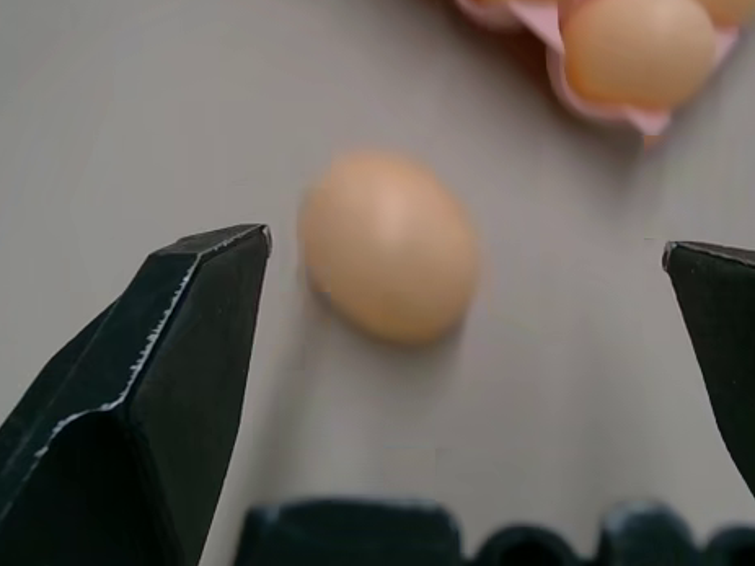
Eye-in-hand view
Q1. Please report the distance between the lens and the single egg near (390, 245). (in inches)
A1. 5.4 in

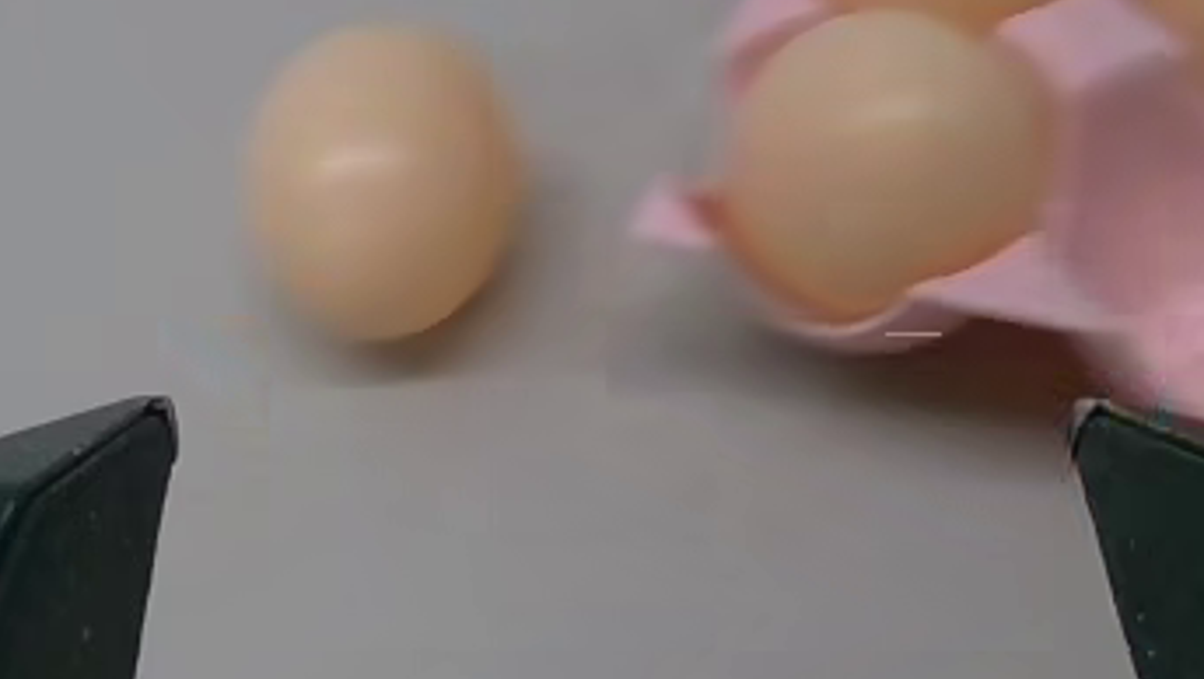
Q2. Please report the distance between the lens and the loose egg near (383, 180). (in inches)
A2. 6.8 in

